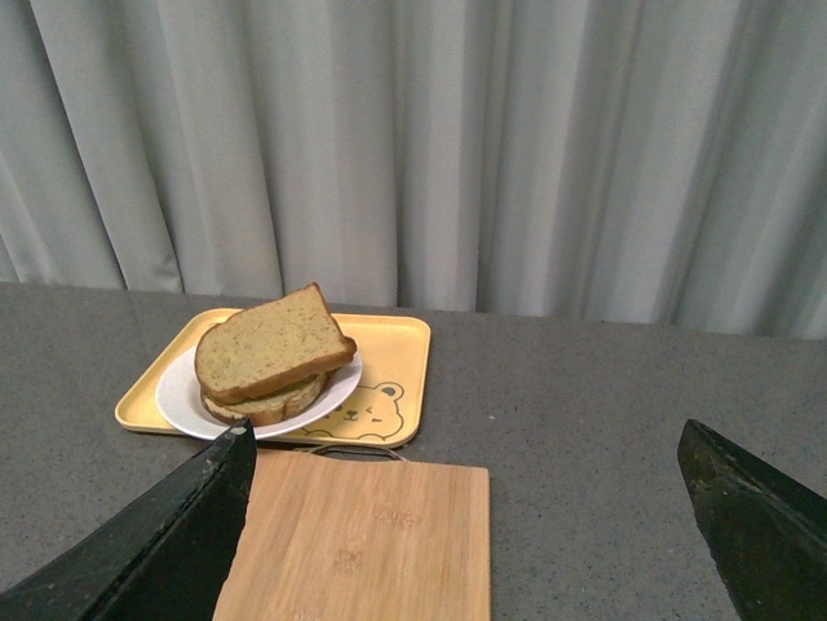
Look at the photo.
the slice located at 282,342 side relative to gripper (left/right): Left
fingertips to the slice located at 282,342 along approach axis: 34 centimeters
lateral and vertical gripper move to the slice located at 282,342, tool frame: 14 centimeters left, 20 centimeters down
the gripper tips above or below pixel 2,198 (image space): Below
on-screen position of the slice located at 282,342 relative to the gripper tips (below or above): Above
